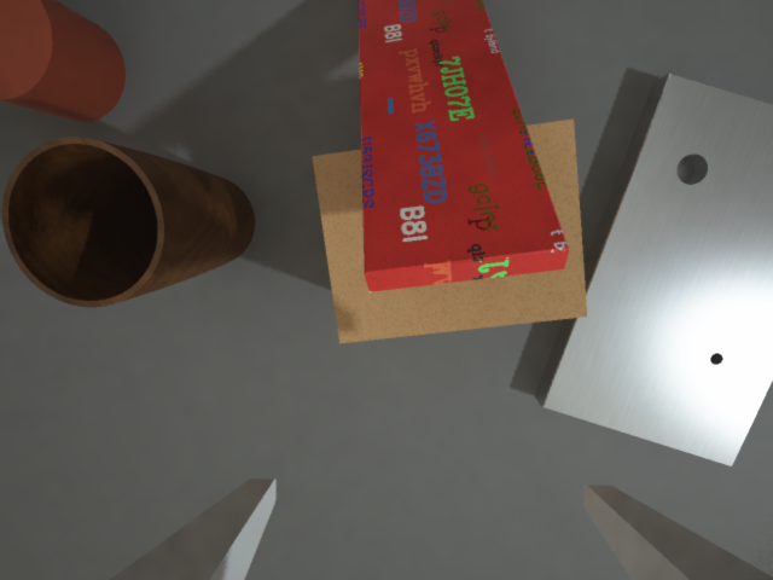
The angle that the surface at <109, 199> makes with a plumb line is 2°.
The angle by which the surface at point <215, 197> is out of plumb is 3°.
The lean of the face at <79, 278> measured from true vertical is 1°.
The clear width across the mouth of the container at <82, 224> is 5.1 cm.
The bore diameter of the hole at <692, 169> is 1.4 cm.
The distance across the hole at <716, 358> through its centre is 0.6 cm.
